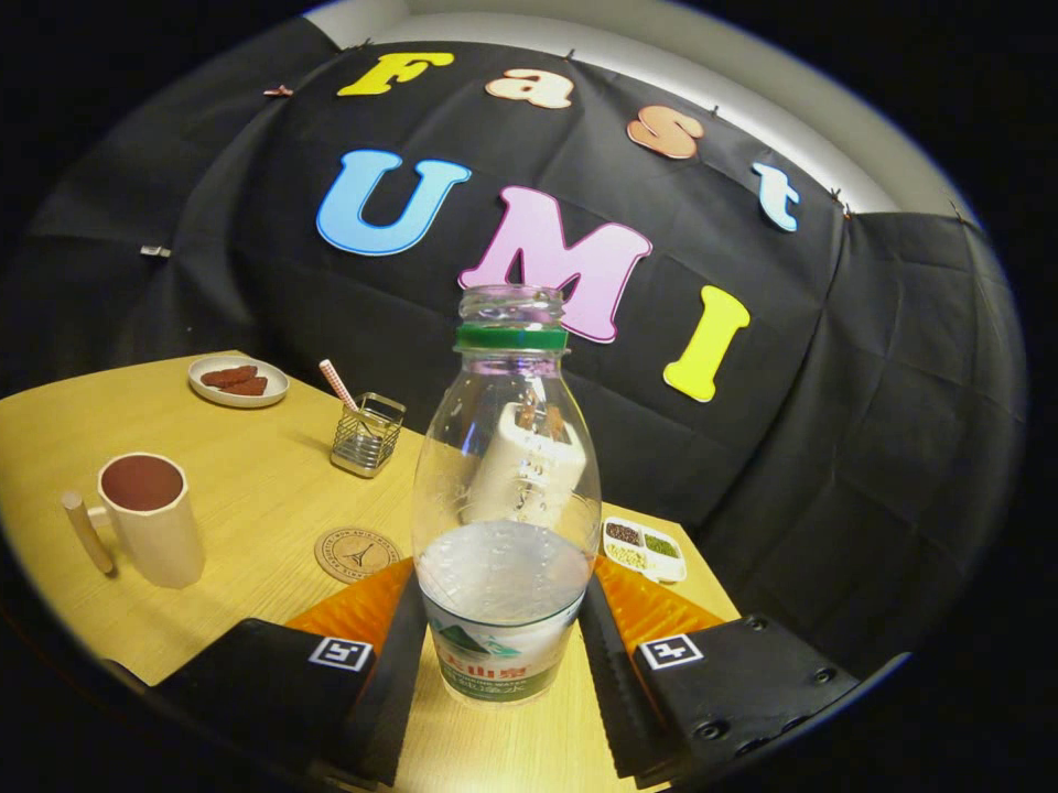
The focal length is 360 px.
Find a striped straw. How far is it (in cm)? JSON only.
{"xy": [327, 370], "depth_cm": 38.3}
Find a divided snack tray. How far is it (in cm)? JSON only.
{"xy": [641, 549], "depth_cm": 49.2}
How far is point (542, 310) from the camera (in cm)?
9.2
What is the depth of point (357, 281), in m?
0.66
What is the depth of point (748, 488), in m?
0.75
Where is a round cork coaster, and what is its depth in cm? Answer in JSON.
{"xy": [357, 552], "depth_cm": 29.4}
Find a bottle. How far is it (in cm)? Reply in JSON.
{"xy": [509, 475], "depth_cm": 9.1}
